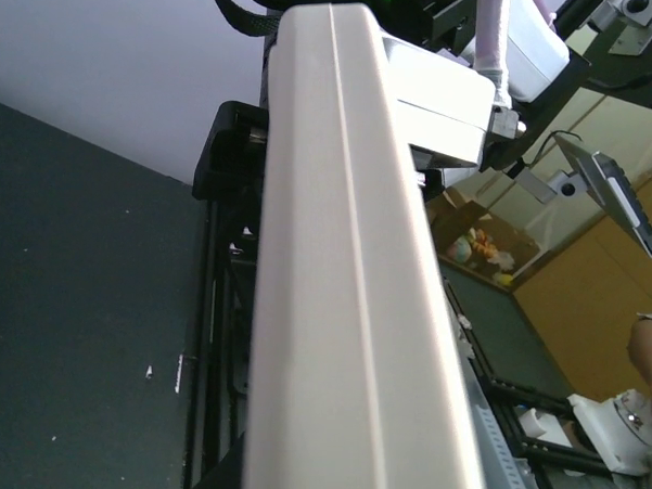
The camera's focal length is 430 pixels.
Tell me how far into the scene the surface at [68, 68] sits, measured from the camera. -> 595 mm or so.
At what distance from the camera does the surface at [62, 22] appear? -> Its depth is about 559 mm.
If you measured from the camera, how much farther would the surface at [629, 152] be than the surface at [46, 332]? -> By about 2780 mm.
